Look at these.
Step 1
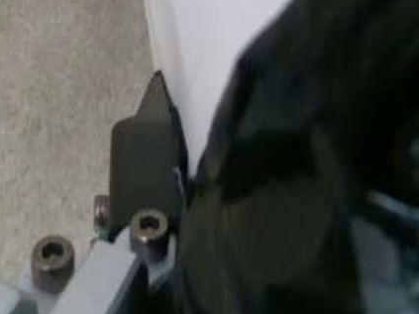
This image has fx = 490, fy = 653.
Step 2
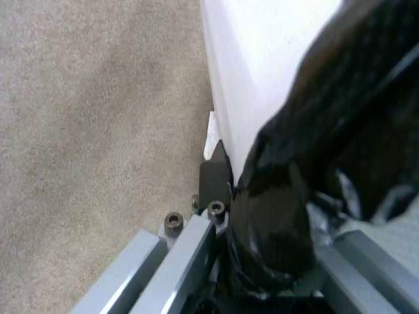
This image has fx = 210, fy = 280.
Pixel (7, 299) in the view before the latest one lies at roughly 2.9 in from the camera.
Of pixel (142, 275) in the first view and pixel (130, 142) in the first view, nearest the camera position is pixel (142, 275) in the first view.
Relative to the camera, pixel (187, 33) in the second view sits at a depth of 16.8 in.
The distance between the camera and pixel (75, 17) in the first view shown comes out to 13.1 in.
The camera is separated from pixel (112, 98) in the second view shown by 13.6 in.
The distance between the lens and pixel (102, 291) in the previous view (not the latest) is 3.1 in.
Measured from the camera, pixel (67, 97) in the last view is 12.4 in away.
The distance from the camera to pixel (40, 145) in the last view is 11.6 in.
